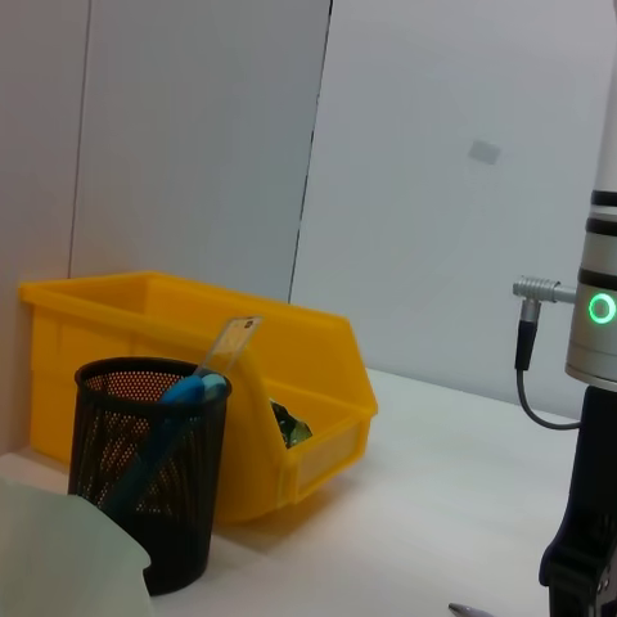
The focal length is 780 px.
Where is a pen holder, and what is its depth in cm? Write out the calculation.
Location: (144, 453)
Opposite edges: (71, 465), (217, 485)
Apparent size = √((217 - 71)² + (485 - 465)²) = 147 px
Physical size ≈ 7.6 cm
Depth = focal length · physical size / apparent size = 780 · 7.6 / 147 = 40.3 cm
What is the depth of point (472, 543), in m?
0.518
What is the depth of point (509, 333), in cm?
87.4
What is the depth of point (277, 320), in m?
0.588
